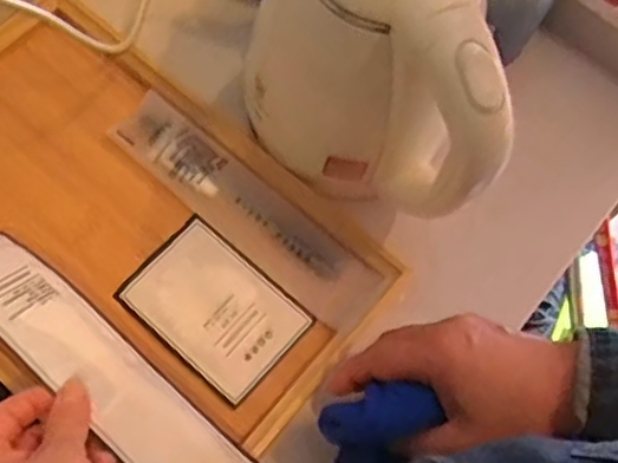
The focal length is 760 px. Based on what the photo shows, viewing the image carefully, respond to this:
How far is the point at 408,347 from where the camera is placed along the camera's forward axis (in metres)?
0.404

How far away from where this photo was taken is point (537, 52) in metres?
0.610

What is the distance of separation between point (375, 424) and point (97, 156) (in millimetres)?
263

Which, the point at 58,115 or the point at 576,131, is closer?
the point at 58,115

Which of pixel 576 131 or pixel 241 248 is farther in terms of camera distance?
pixel 576 131

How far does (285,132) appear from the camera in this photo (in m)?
0.510

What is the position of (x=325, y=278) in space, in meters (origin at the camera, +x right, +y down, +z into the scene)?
(0.011, 0.031, 0.496)

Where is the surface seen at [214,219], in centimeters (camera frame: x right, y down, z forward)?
(-6.3, -0.8, 50.1)

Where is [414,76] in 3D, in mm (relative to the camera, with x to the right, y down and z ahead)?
(54, -79, 389)

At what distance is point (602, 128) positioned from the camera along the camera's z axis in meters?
0.630

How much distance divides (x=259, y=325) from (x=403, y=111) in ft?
0.539

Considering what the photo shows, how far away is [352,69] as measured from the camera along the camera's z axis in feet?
1.634

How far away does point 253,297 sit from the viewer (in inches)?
19.16

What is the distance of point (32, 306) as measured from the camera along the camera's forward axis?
0.426 meters

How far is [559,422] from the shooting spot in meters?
0.371

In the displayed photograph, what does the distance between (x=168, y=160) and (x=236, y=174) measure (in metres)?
0.048

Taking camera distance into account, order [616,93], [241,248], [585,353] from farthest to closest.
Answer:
[616,93]
[241,248]
[585,353]

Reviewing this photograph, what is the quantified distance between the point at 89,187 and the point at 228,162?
0.318 feet

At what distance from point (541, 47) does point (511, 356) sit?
0.311 metres

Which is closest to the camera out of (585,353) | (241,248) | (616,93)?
(585,353)

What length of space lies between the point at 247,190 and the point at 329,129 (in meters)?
0.070

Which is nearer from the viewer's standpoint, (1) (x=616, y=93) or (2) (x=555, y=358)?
(2) (x=555, y=358)

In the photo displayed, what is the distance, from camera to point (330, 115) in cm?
51.2
